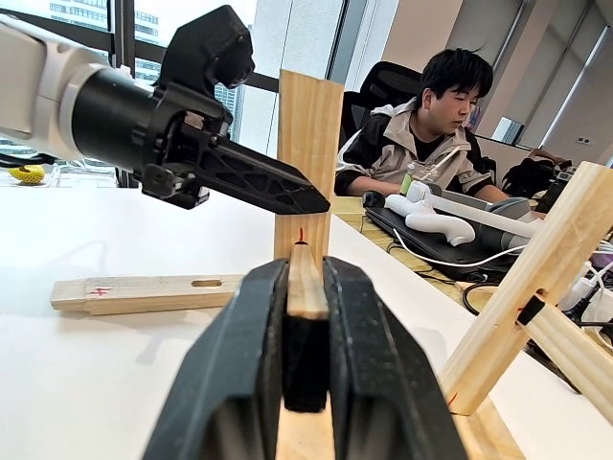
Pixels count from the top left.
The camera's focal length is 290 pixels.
distance camera the spot at (323,128)
A. 28.1 centimeters
B. 68.4 centimeters
C. 43.8 centimeters
D. 18.0 centimeters
D.
farther from camera: the spot at (95,116) than the spot at (457,280)?
A. No
B. Yes
A.
camera to the spot at (213,326) longer than camera to the spot at (479,179)?
A. No
B. Yes
A.
The spot at (467,182) is how far from the camera?
A. 60.9 centimeters
B. 119.2 centimeters
B.
